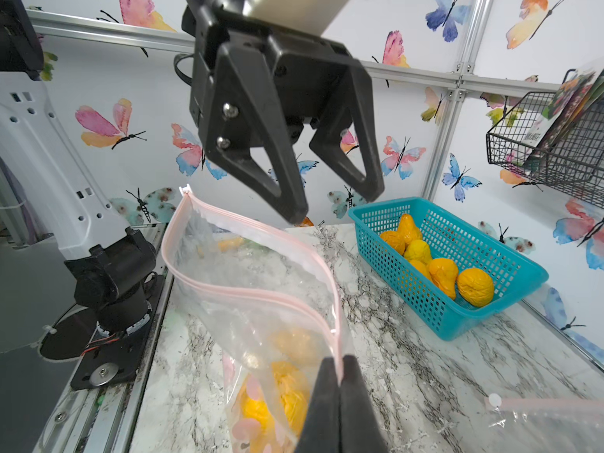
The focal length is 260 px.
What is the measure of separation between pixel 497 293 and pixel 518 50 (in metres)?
0.502

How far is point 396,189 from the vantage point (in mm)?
818

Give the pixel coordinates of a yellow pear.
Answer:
(283,400)

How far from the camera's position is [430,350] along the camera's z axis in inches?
16.75

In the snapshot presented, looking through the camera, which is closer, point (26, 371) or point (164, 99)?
point (26, 371)

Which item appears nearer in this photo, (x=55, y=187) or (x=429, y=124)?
(x=55, y=187)

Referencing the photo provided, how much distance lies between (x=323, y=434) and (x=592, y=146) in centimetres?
59.8

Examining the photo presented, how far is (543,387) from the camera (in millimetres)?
373

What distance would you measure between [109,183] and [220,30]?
2.131 feet

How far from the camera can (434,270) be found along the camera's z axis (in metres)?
0.519

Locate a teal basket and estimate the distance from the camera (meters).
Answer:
(478, 312), 0.357 meters

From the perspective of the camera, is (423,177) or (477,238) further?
(423,177)

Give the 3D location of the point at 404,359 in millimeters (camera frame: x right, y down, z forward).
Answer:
(170, 203, 413)

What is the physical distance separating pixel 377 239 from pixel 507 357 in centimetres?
29.2

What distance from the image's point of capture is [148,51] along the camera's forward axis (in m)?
0.550

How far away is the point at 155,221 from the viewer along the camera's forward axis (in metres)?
0.710

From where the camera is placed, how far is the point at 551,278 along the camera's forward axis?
50.2 cm

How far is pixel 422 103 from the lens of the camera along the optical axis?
0.694 meters

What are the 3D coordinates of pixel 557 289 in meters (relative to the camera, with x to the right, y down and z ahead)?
(0.538, 0.124, 0.492)
